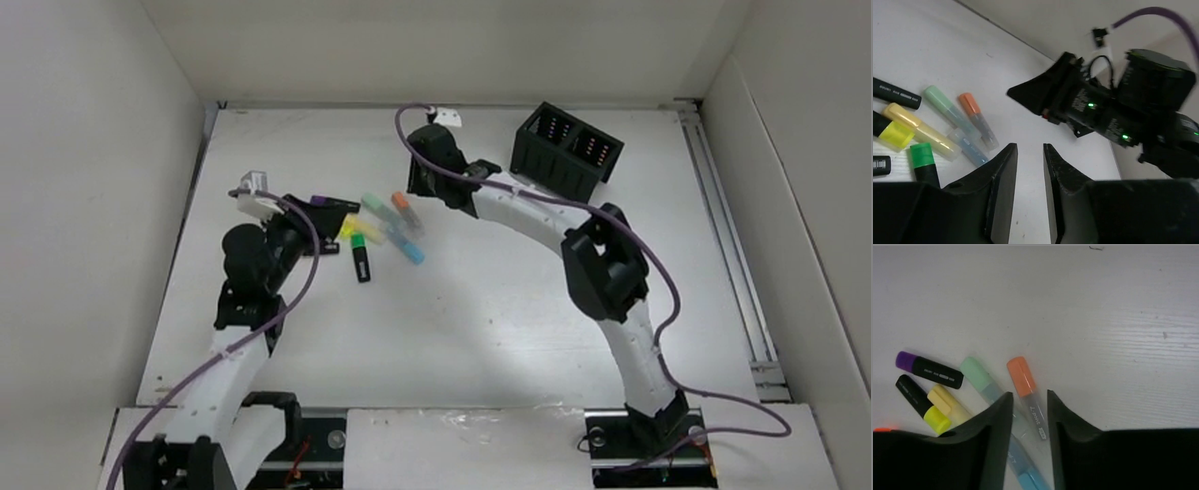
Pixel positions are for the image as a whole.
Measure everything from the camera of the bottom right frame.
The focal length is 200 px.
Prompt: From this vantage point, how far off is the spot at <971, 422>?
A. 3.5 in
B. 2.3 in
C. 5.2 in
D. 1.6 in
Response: A

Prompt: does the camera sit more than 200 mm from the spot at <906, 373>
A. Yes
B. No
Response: A

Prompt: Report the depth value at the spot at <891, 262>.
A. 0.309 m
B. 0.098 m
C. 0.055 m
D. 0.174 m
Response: A

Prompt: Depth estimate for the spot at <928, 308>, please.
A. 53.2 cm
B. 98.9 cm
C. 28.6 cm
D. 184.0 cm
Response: C

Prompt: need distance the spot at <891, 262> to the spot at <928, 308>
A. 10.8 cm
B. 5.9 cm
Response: A

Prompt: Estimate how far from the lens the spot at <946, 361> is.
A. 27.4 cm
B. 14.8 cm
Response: A

